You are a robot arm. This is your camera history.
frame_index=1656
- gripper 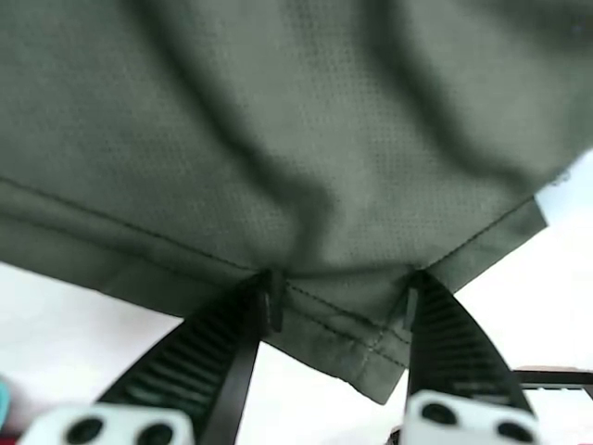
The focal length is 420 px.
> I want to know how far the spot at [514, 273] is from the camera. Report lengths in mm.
153 mm.
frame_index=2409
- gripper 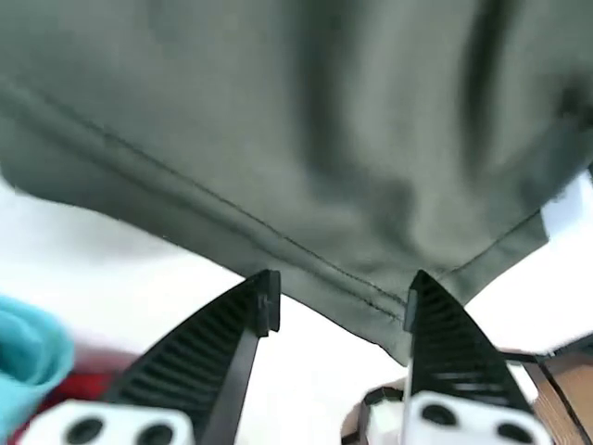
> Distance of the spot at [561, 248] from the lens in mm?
192 mm.
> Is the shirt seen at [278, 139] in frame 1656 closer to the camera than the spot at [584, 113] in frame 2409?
Yes.
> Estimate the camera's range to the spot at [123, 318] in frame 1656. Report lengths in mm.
124 mm.
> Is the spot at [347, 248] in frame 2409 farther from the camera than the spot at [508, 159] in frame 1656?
Yes.
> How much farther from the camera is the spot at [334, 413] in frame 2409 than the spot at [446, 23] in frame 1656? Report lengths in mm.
185 mm.
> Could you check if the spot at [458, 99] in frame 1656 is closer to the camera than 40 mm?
No.
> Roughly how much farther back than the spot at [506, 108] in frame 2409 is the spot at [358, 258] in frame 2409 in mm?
29 mm.
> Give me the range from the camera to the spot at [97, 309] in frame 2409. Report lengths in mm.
144 mm.
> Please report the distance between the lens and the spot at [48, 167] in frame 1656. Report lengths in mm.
88 mm.
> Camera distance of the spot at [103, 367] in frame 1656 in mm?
136 mm.
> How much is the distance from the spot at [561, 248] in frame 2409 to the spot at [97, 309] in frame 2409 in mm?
196 mm.
